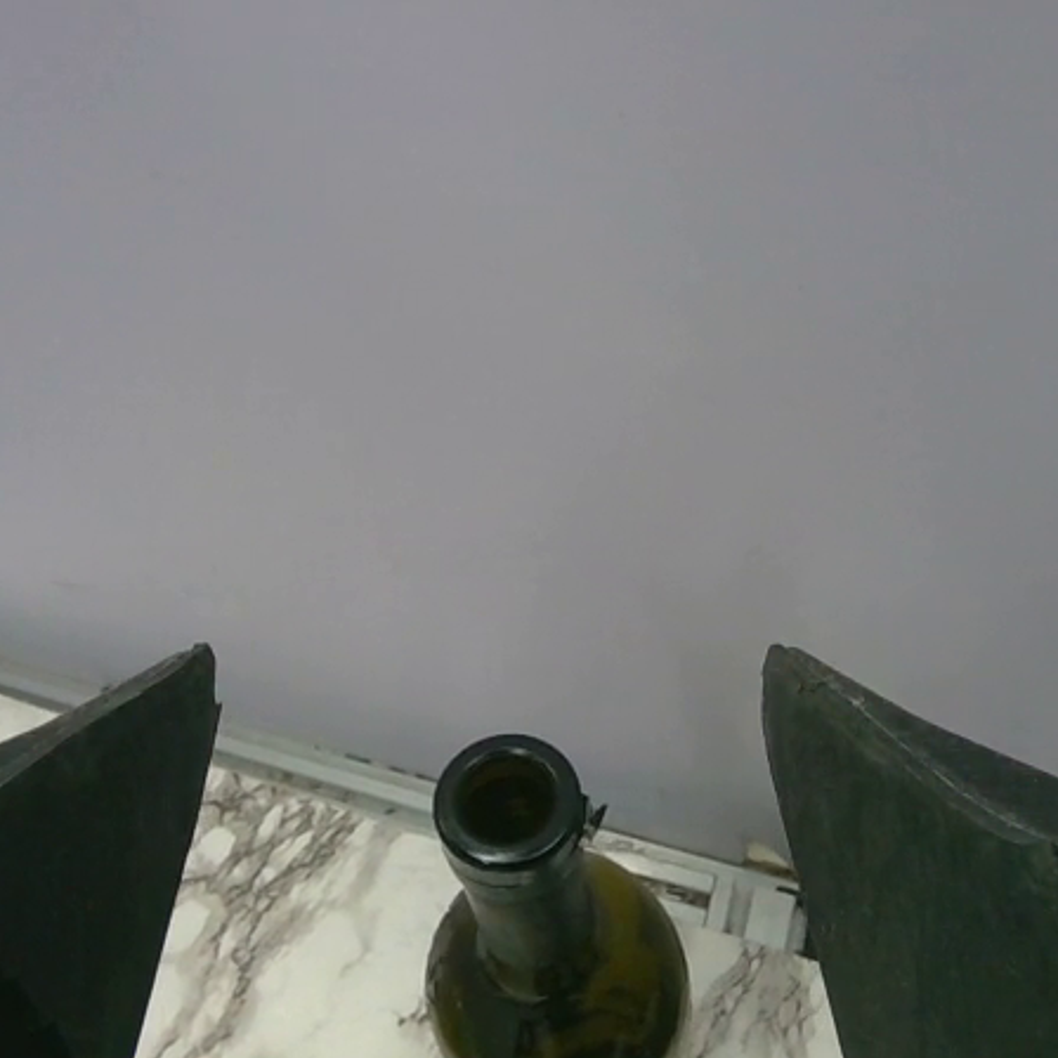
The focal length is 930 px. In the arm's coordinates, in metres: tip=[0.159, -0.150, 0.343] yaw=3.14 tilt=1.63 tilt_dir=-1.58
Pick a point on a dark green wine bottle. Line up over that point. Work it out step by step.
Dark green wine bottle: at (558, 969)
Where the gripper would land: (521, 789)
Gap right in the picture ≈ 0.000 m
Gap up in the picture ≈ -0.013 m
Picture right, in the arm's axes = (cos(yaw), sin(yaw)) = (cos(3.14), sin(3.14)) = (-1.000, 0.002)
Picture up, in the arm's axes = (-sin(yaw), cos(yaw)) = (-0.002, -1.000)
Move = gap right × picture right + gap up × picture up = 0.000 × (-1.000, 0.002) + (-0.013) × (-0.002, -1.000) = (0.000, 0.013) m
New position = tip + move = (0.159, -0.150) + (0.000, 0.013) = (0.159, -0.137) m
Length of the move = √(0.000² + 0.013²) = 0.013 m
Lined up to begin with (within 0.02 m)? 0.013 < 0.02, so yes
